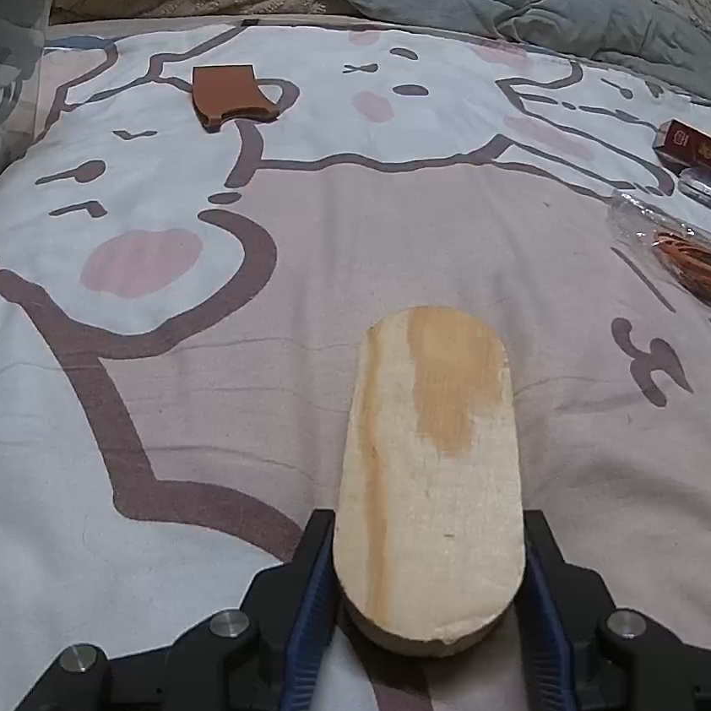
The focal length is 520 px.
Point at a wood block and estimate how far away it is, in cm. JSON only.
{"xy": [430, 489], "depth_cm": 10.4}
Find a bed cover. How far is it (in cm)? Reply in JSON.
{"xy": [97, 416], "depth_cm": 11.8}
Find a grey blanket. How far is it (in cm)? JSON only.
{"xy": [576, 13], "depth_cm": 61.0}
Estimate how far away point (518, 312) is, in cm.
17.1
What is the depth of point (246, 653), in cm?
7.2
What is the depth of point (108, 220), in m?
0.18
